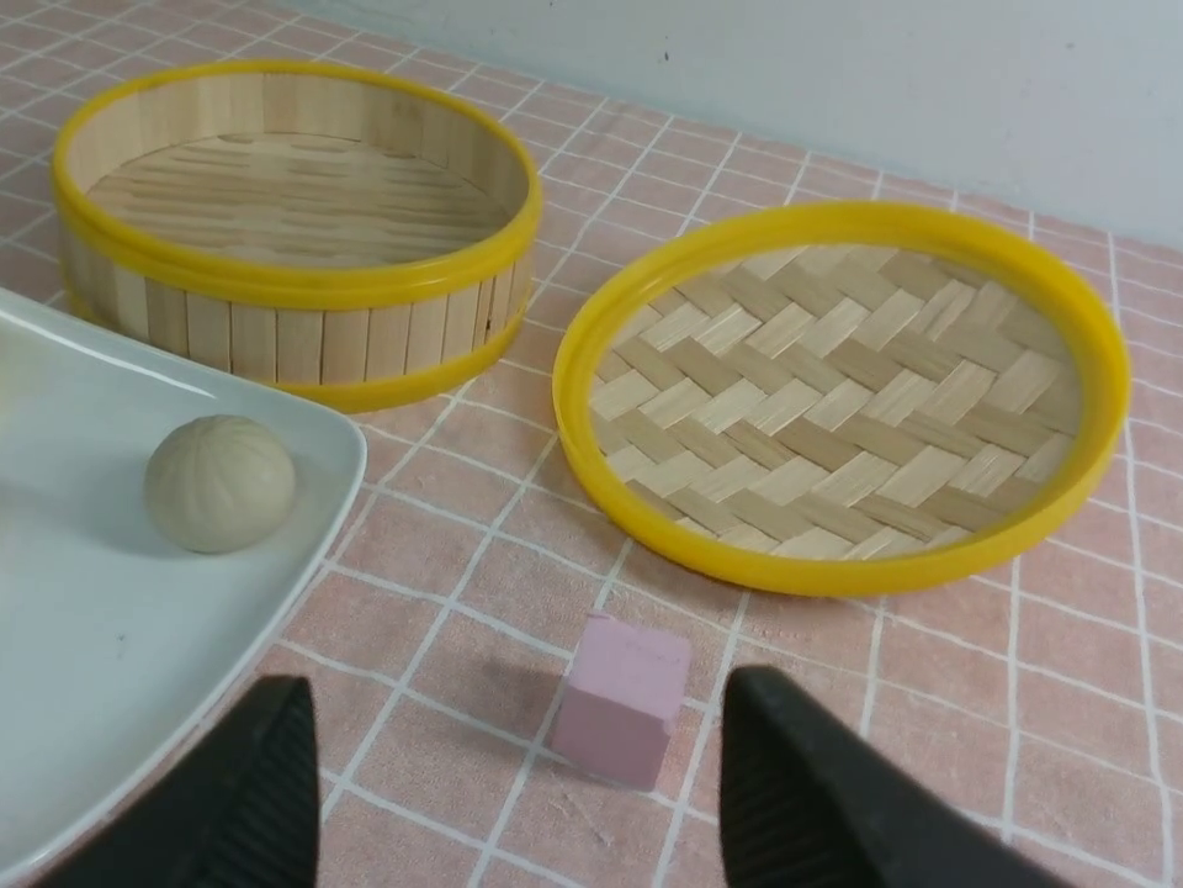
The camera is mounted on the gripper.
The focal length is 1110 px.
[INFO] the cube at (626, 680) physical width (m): 0.034
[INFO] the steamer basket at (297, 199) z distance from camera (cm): 57.0
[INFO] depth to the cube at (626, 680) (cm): 33.6
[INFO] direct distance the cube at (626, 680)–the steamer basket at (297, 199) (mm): 336
